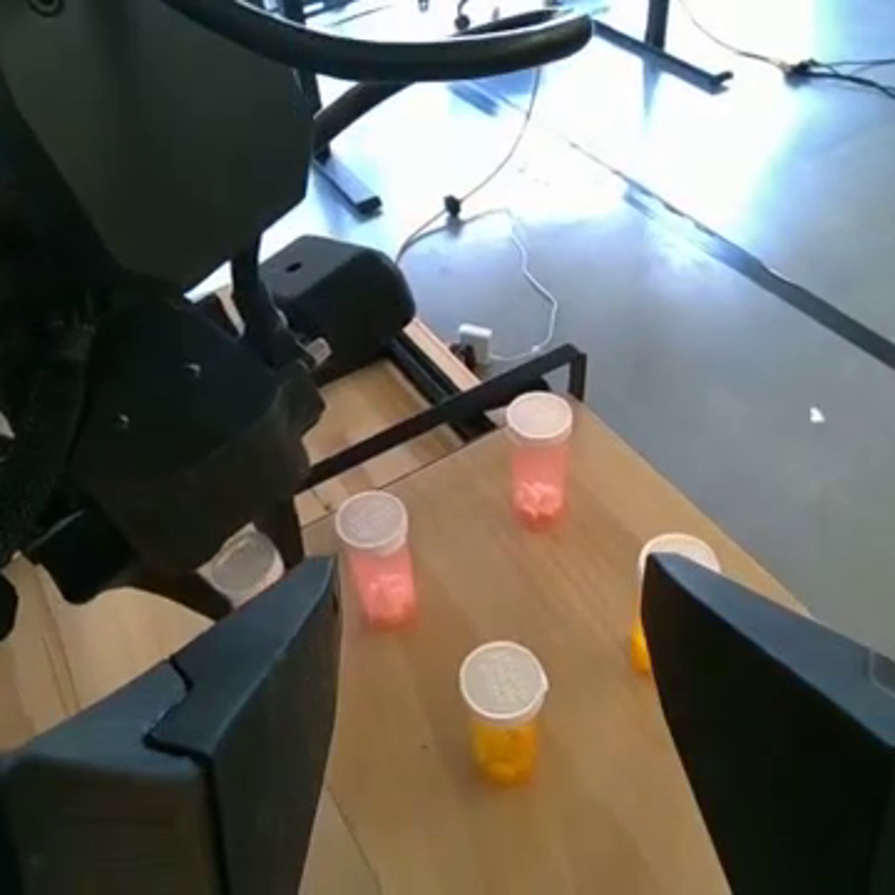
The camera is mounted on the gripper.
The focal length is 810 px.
> If I drew a straight line from the white cap @ [503, 682] to the pink bottle @ [543, 411], how long would it be?
11.9 centimeters.
> check: width of the white cap @ [503, 682] < 5 centimeters?
Yes.
> Work out whether the white cap @ [503, 682] or the pink bottle @ [543, 411] is the more distant one.
The pink bottle.
